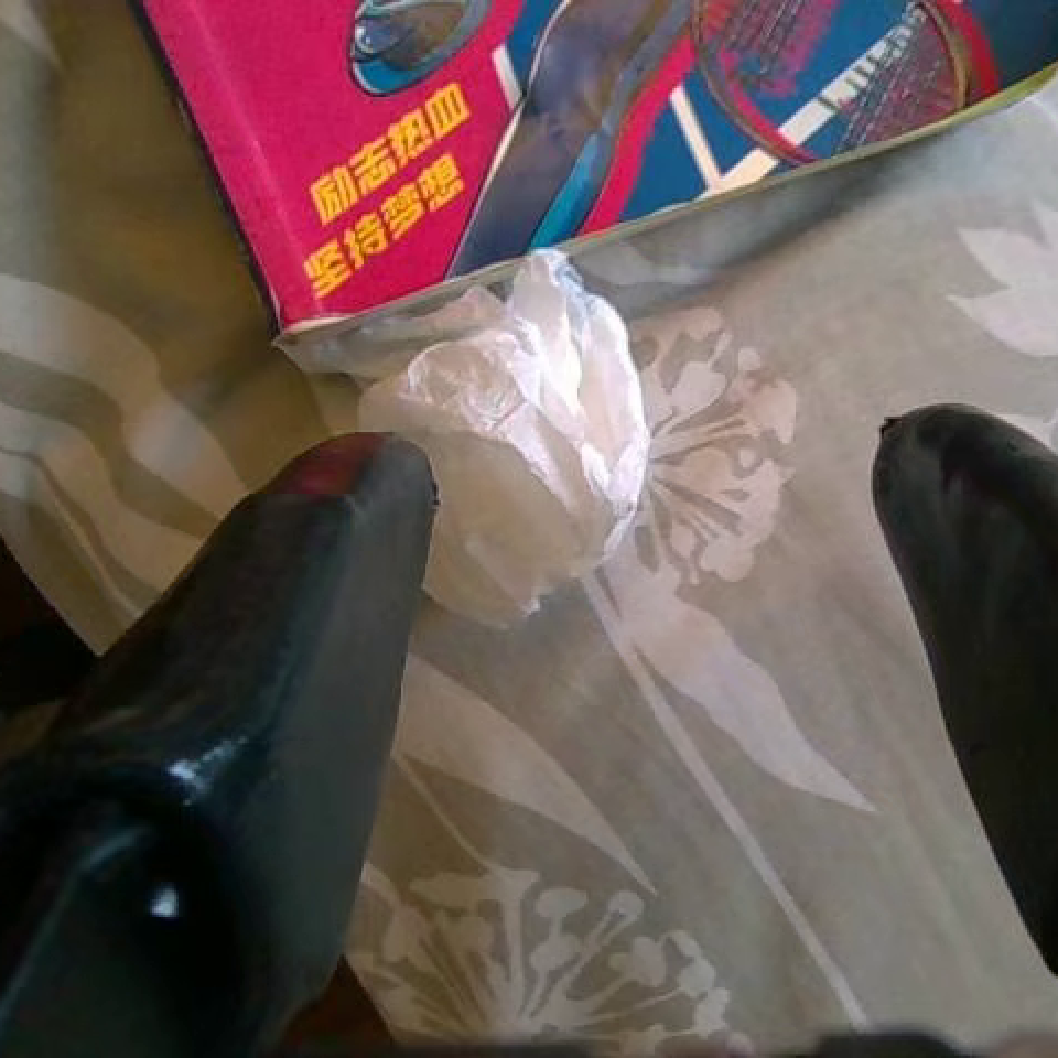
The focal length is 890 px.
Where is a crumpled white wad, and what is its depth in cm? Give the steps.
Location: (519, 430)
Opposite edges: (441, 342), (601, 561)
Apparent size = sqrt((601 - 441)^2 + (561 - 342)^2) = 271 px
Real size: about 4.1 cm
Distance = focal length * real size / apparent size = 890 * 4.1 / 271 = 13.5 cm
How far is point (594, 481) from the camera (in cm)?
13.2
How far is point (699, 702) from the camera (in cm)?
16.1
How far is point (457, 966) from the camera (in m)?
0.175
